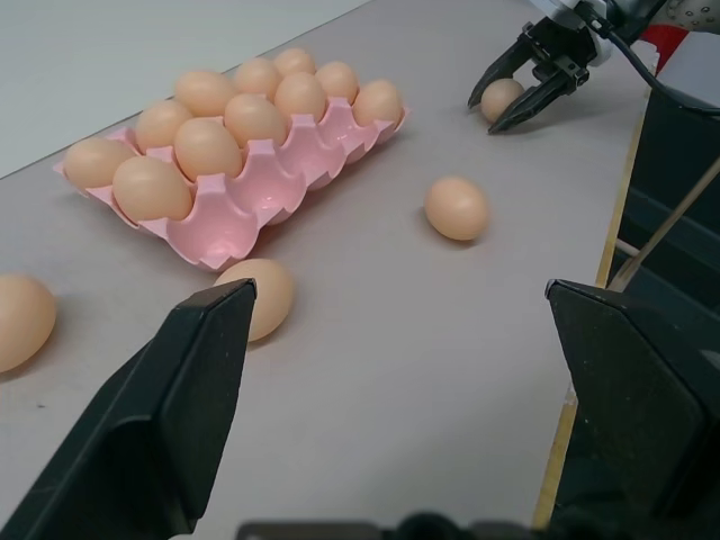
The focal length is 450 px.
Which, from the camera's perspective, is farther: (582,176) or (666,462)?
(582,176)

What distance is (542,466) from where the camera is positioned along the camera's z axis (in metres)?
0.203

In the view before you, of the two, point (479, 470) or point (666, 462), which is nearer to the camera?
point (666, 462)

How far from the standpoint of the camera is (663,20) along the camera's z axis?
0.374 metres

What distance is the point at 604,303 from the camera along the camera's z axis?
83 millimetres

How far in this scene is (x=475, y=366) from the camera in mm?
233

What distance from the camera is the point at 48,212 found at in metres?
0.276

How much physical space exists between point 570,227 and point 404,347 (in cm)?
17.2

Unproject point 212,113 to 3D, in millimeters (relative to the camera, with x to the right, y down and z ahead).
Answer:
(-101, -109, 303)

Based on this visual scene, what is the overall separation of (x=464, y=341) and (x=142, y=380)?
202 mm

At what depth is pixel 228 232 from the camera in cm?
26.1

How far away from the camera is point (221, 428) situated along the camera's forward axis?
0.257 feet

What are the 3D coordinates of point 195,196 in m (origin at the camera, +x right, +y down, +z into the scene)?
(-0.099, -0.046, 0.267)

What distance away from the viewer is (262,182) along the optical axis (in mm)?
283

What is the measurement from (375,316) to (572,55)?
304mm

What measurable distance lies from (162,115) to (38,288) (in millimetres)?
133

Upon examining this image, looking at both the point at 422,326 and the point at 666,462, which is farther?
the point at 422,326

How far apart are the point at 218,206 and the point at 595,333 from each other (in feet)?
0.730

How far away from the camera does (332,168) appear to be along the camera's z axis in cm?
29.8

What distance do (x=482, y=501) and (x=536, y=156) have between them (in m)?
0.293

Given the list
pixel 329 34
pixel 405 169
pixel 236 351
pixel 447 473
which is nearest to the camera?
pixel 236 351

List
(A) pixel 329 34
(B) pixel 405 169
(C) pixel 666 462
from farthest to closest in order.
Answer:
(A) pixel 329 34 → (B) pixel 405 169 → (C) pixel 666 462

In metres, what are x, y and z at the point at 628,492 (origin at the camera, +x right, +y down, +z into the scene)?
(0.045, 0.037, 0.073)
